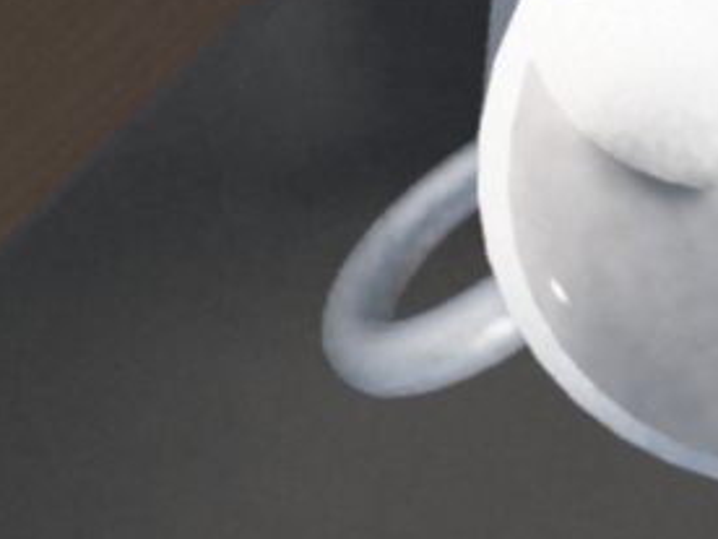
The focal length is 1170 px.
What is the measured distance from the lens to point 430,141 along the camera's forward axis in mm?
214

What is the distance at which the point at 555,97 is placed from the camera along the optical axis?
0.202 meters

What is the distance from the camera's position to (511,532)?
0.843 ft

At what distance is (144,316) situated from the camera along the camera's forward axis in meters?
0.240

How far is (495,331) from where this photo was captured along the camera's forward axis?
14.4 centimetres

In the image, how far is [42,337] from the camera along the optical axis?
0.805 feet
